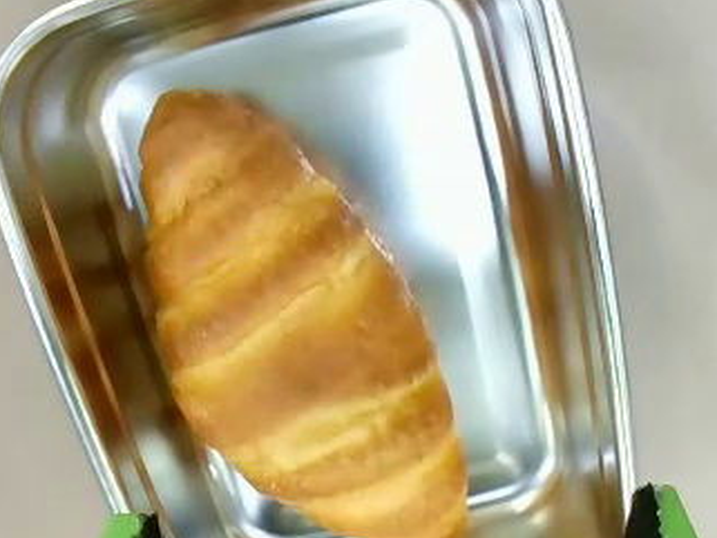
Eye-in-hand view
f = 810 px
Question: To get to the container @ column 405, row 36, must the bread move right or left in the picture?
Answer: right

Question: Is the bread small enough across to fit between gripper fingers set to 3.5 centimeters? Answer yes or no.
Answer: no

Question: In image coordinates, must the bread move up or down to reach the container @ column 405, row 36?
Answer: up

